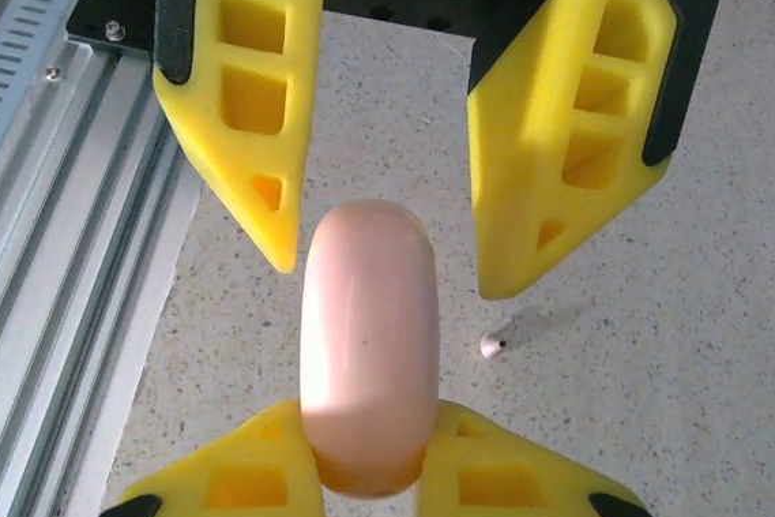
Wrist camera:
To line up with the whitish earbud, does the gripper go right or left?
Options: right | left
right
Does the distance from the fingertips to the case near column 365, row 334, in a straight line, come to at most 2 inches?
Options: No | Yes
Yes
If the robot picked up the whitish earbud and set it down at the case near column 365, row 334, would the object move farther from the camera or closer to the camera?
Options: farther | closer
closer
